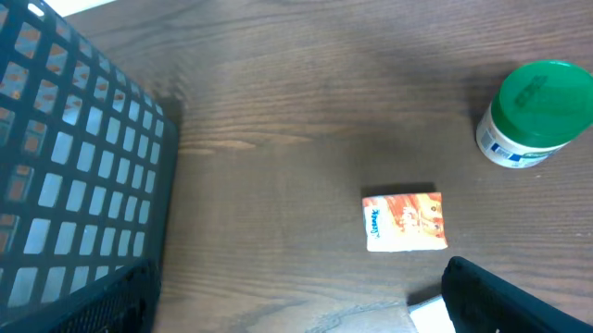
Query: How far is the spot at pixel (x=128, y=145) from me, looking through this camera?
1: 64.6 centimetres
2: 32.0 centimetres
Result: 2
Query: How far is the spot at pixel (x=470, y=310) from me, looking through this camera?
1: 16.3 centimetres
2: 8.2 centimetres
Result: 2
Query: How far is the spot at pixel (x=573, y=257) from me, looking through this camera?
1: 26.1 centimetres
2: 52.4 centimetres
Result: 1
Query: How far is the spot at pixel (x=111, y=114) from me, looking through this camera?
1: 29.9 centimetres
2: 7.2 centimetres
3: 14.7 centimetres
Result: 1
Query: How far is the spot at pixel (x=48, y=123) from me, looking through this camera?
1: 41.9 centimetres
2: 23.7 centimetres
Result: 2
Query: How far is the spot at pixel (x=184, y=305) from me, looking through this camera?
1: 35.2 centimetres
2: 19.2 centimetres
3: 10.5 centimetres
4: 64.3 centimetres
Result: 1
